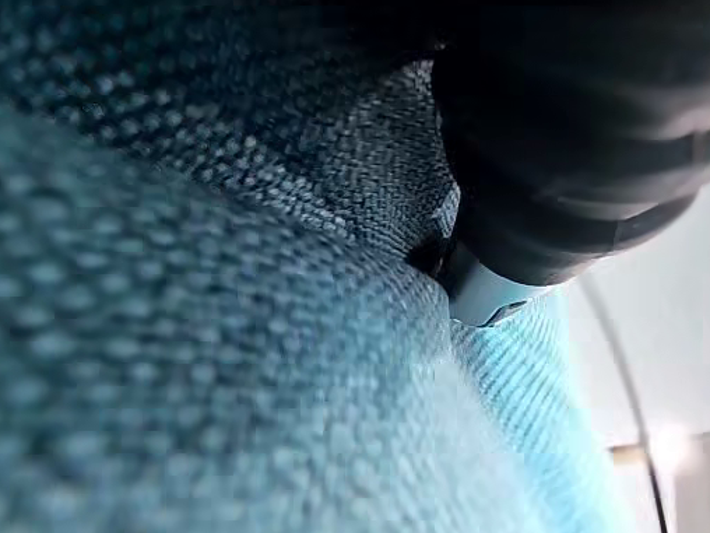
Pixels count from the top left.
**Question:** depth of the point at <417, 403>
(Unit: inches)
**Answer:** The camera is 3.0 in from the point at <417, 403>.

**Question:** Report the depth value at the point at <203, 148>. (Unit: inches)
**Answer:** I'd estimate 2.7 in.

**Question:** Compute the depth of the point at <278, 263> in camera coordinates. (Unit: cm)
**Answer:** Estimated at 6.3 cm.

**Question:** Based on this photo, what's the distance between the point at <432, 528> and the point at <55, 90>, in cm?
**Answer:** They're about 8.1 cm apart.

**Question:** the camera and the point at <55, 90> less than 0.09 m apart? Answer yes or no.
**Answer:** Yes.

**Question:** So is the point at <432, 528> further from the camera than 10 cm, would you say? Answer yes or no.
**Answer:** No.

